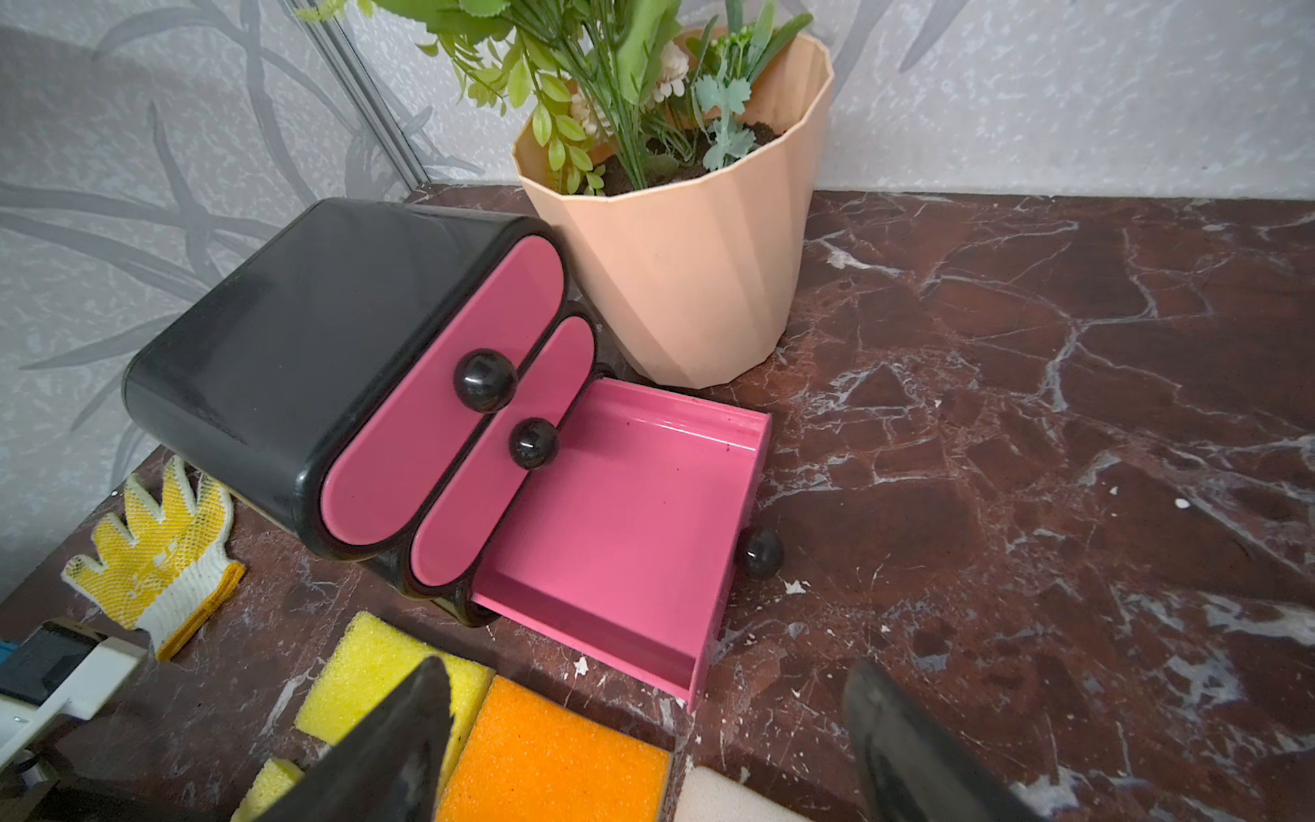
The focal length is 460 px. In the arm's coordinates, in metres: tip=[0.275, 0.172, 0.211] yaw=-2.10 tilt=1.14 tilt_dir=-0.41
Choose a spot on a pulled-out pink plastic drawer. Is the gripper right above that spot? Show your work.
Pulled-out pink plastic drawer: pixel (625, 527)
Going straight down, the gripper lands at: (739, 754)
Offset right in the picture ≈ -0.062 m
Offset up in the picture ≈ 0.122 m
Picture right, in the arm's axes = (cos(yaw), sin(yaw)) = (cos(-2.10), sin(-2.10)) = (-0.505, -0.863)
Picture up, in the arm's axes = (-sin(yaw), cos(yaw)) = (0.863, -0.505)
Move = offset right * picture right + offset up * picture up = -0.062 * (-0.505, -0.863) + 0.122 * (0.863, -0.505) = (0.137, -0.008) m
New position = tip + move = (0.275, 0.172) + (0.137, -0.008) = (0.412, 0.164) m
Length of the move = sqrt(0.137^2 + (-0.008)^2) = 0.137 m
Lined up (within 0.02 m)? 0.137 >= 0.02, so no
